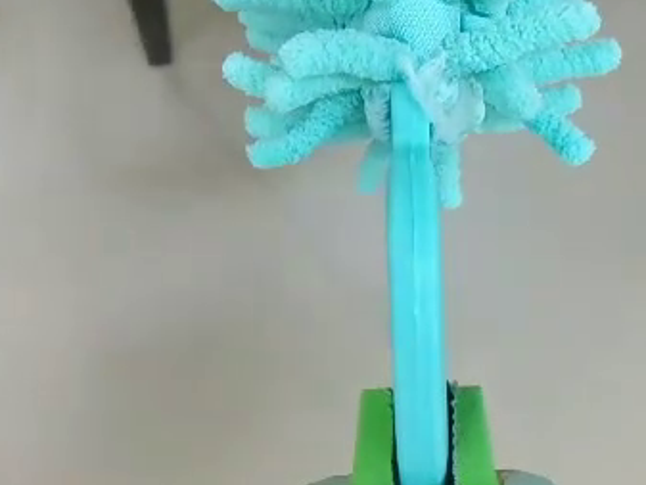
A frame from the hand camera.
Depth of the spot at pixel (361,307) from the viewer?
I'd estimate 36.0 centimeters.
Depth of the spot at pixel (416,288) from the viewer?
I'd estimate 12.4 centimeters.
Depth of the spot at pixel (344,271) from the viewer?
I'd estimate 35.8 centimeters.
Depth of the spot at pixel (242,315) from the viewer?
I'd estimate 35.0 centimeters.
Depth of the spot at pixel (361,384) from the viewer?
I'd estimate 36.3 centimeters.
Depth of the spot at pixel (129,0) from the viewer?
I'd estimate 32.9 centimeters.
